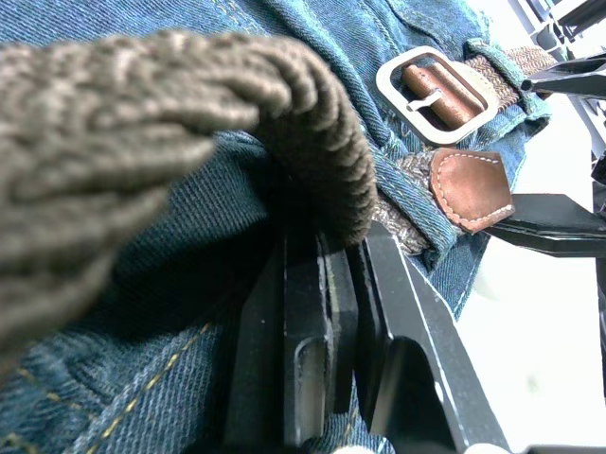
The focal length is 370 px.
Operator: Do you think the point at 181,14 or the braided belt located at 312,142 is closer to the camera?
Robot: The braided belt located at 312,142
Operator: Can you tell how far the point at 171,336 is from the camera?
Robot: 7 cm
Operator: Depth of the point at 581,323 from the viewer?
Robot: 20 cm
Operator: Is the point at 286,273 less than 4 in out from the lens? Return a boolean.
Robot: True
